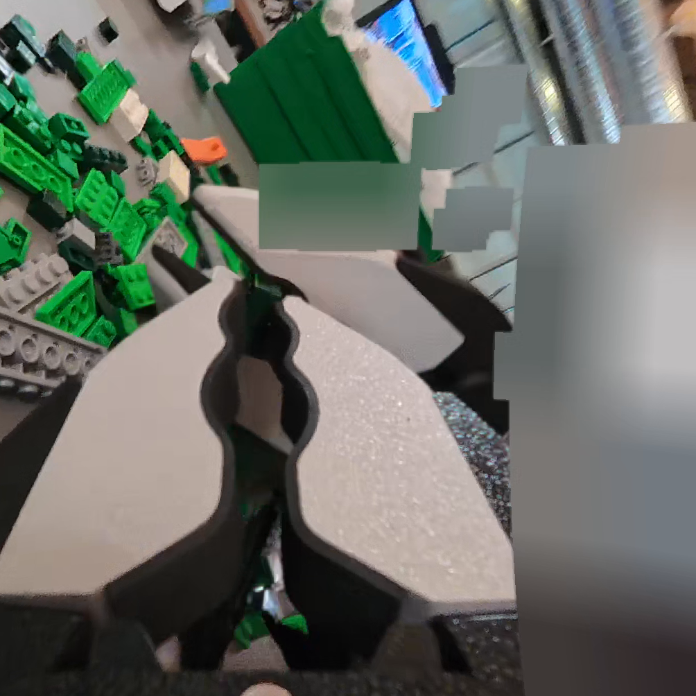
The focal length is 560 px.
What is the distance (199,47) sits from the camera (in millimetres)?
533

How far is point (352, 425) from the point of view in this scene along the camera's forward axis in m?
0.089

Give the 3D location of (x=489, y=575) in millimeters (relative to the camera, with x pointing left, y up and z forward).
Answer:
(-15, -27, 71)

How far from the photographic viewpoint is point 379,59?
1.861 ft

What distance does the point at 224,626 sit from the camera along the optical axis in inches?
6.03

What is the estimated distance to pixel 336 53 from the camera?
1.691ft

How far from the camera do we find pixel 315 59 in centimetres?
51.7

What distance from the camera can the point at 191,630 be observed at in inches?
5.66

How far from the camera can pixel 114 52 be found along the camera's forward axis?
0.306m

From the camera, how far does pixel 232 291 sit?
11.8cm
